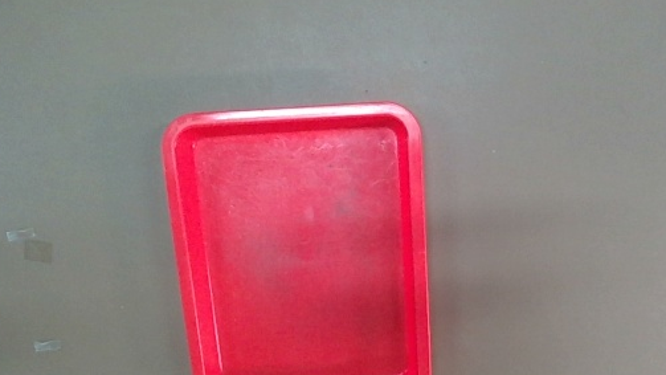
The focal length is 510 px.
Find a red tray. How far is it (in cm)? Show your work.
Position in the image: (295, 202)
Opposite edges: (177, 266), (425, 252)
Span in the image = sqrt((425 - 177)**2 + (266 - 252)**2) = 248 px
Actual span ~ 26.4 cm
Distance = focal length * actual span / span in the image = 510 * 26.4 / 248 = 54.3 cm
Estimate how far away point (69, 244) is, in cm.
56.6
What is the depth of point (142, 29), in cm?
52.3
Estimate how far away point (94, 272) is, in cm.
57.2
